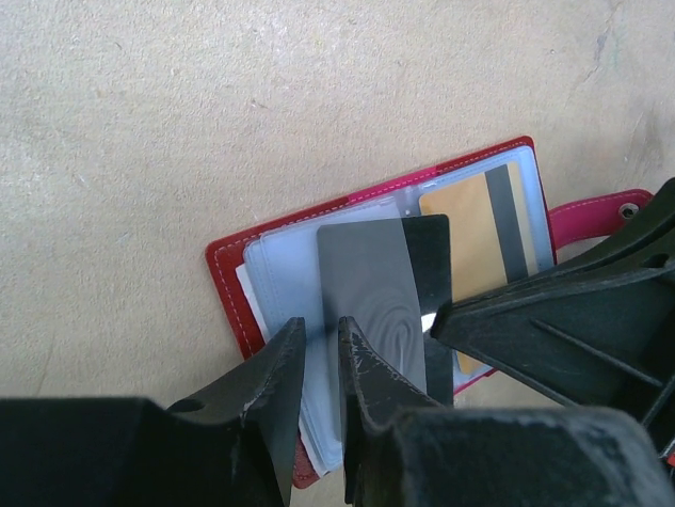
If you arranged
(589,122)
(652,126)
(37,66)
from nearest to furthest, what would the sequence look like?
(37,66) → (589,122) → (652,126)

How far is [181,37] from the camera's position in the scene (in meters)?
0.134

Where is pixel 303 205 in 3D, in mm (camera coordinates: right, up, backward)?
(-13, 18, -157)

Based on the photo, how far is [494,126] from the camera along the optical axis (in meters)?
0.190

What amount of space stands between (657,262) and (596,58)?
12.7 cm

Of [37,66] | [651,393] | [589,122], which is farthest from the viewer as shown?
[589,122]

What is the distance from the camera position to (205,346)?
0.487ft

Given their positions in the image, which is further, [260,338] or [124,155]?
[260,338]

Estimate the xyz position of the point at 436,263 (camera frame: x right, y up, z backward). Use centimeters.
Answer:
(4.0, -0.4, -16.9)

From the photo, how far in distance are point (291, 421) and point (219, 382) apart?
0.028 metres

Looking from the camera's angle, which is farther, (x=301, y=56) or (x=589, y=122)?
(x=589, y=122)

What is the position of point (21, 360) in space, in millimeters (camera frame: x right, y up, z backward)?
(-96, -33, -126)

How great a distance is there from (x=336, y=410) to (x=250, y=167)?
9.7cm

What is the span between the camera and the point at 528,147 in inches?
7.56

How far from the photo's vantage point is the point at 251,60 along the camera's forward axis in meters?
0.144

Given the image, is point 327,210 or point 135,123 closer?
point 135,123

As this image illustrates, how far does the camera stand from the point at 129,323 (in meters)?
0.137

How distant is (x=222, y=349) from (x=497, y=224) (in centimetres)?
12.8

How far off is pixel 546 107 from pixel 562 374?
0.127 m

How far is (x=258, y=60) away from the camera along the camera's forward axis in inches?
5.70

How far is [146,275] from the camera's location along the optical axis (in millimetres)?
138

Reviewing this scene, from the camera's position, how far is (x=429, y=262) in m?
0.167

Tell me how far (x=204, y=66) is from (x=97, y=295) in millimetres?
82
